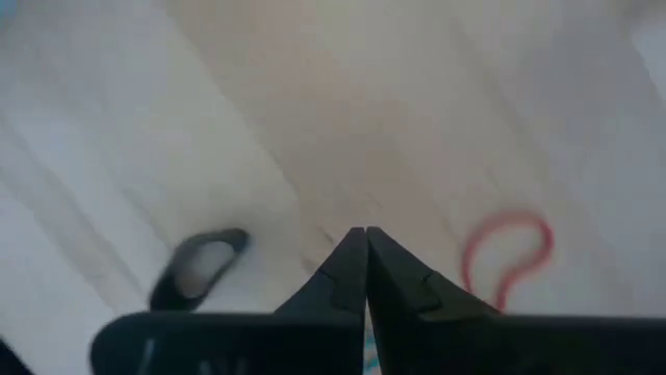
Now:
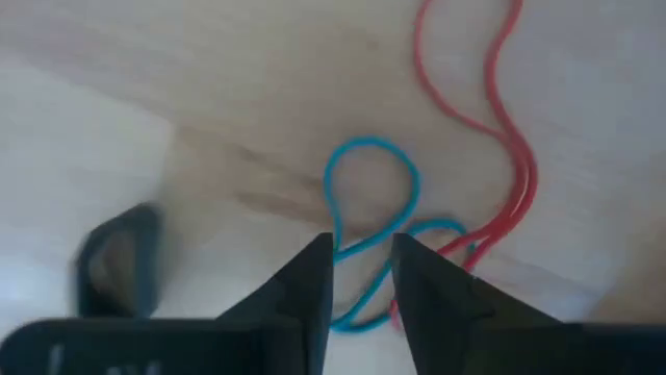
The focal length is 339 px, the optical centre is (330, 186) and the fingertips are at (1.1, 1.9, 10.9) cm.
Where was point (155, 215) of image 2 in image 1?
[247, 240]
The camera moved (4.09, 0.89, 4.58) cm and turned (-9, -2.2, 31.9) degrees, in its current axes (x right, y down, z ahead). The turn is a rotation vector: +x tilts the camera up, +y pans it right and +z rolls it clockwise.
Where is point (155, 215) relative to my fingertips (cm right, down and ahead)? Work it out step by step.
Same point in image 1: (247, 240)
Lens distortion: small
With the camera's turn undone = (247, 240) rotated by (9, 2.2, -31.9) degrees = (287, 220)
Shift in x = 287 - 155 = 132 px
Pixels from centre = 287 - 330 = -43 px
Depth = (focal length × move right - pixels from centre × move ahead) / shift = (339 × 4.09 - (-43) × 4.58) / 132 = (1386.51 - (-196.94)) / 132 = 1583.45 / 132 = 12.0 cm
Right of the camera = (x - centre x) × depth / focal length = (155 - 330) × 12.0 / 339 = -6.2 cm
Down from the camera = (y - centre y) × depth / focal length = (215 - 186) × 12.0 / 339 = 1.0 cm
From the fingertips = (right, down, depth) - fingertips = (-6.2, 1.0, 12.0) - (1.1, 1.9, 10.9) = (-7.3, -0.9, 1.1) cm
Is that point where the fingertips would close? no
